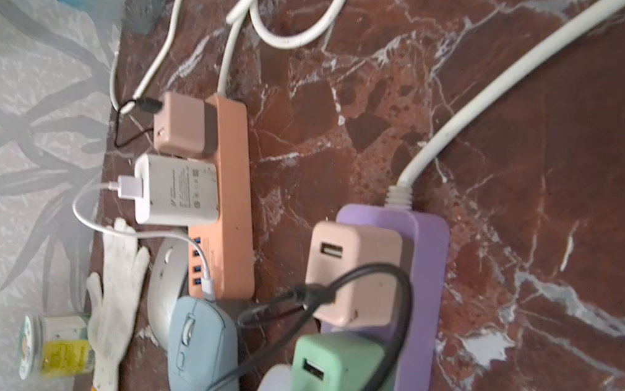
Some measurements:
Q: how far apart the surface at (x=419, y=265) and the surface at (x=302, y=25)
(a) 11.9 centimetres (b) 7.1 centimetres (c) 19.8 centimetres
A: c
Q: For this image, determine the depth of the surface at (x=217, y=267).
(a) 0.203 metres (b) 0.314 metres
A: b
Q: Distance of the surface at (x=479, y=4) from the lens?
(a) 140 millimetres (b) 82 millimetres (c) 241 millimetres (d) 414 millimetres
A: c
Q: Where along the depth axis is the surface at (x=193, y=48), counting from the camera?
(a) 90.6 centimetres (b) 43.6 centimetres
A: b
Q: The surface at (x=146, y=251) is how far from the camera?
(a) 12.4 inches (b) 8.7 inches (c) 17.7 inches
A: c
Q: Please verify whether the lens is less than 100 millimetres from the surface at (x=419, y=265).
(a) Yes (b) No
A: b
